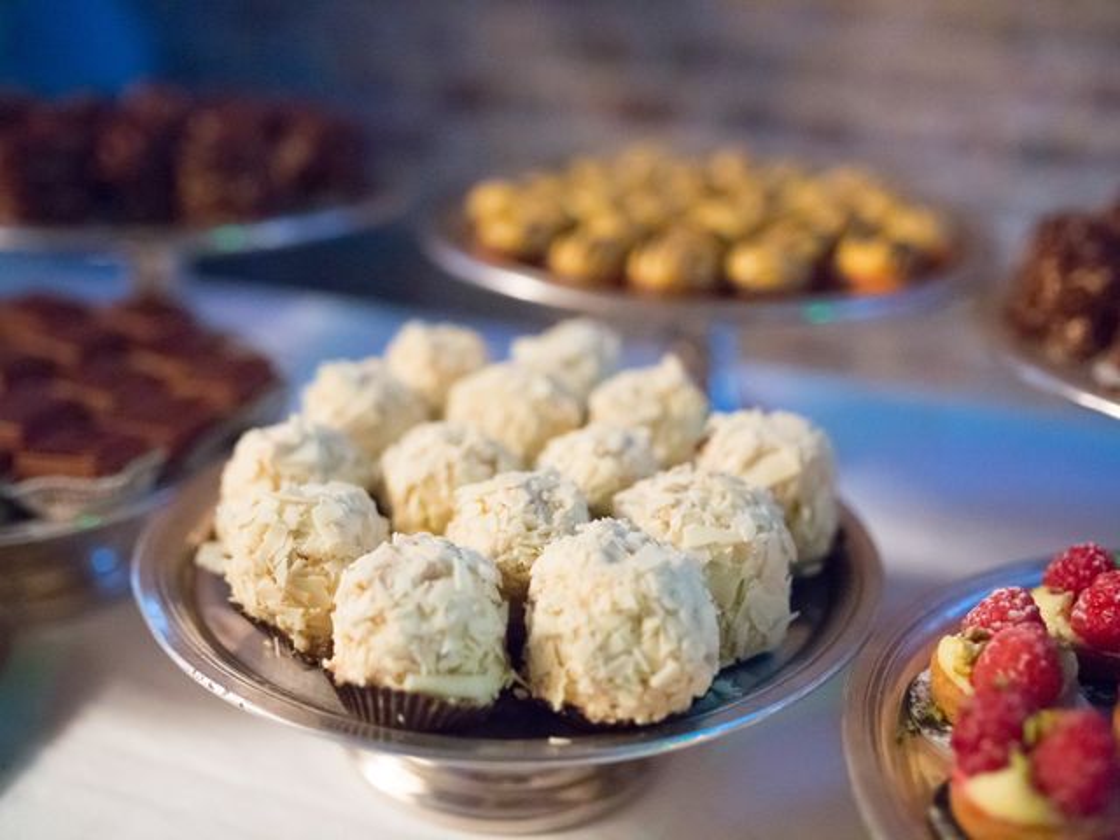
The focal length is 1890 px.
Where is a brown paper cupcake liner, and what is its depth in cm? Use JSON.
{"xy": [408, 709], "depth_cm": 49.0}
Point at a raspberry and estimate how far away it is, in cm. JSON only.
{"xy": [1021, 664], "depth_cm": 48.4}
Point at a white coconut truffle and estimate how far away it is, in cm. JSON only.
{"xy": [620, 627], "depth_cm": 48.9}
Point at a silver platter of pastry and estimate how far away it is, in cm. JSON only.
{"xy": [517, 734], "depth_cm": 50.1}
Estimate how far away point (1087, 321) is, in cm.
69.3
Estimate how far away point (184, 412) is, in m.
0.693
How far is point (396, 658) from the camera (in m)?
0.488
